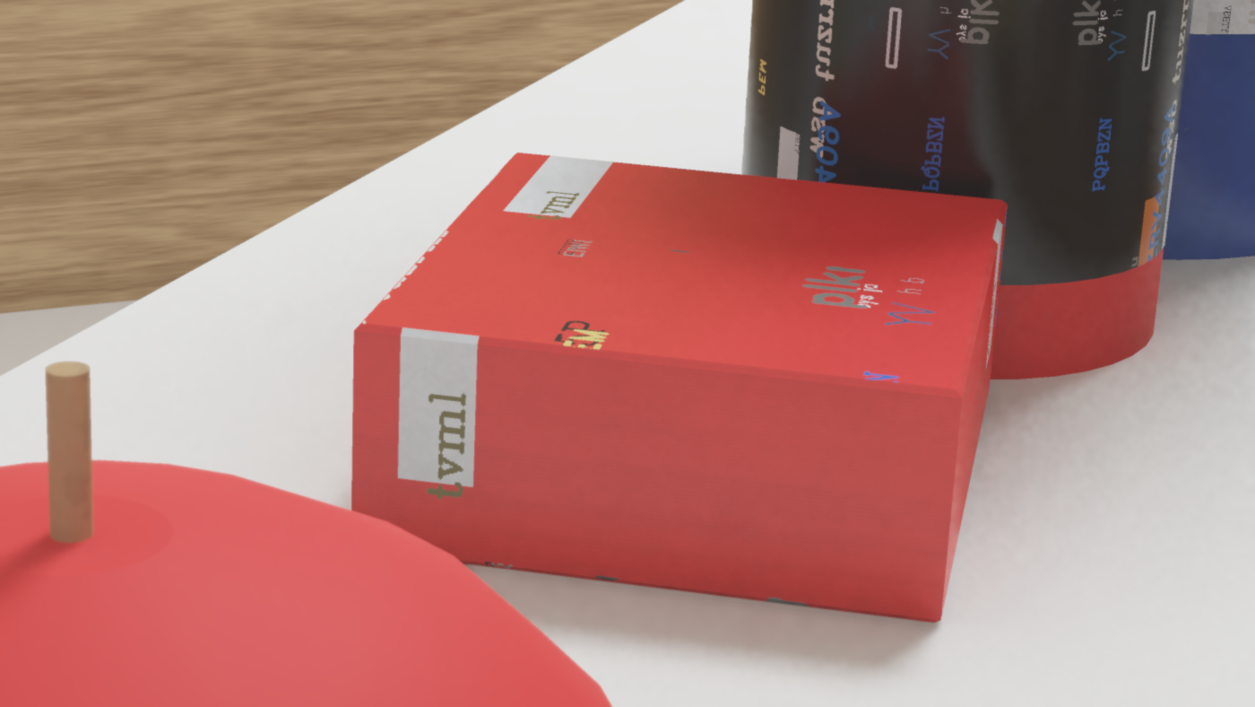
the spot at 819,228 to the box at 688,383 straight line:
0.060 meters
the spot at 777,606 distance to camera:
0.328 meters
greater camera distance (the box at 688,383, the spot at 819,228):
the spot at 819,228
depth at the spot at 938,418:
0.317 meters
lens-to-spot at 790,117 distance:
0.409 meters
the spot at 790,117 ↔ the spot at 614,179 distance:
0.033 meters
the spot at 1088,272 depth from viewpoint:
0.407 meters
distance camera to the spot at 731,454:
0.323 meters
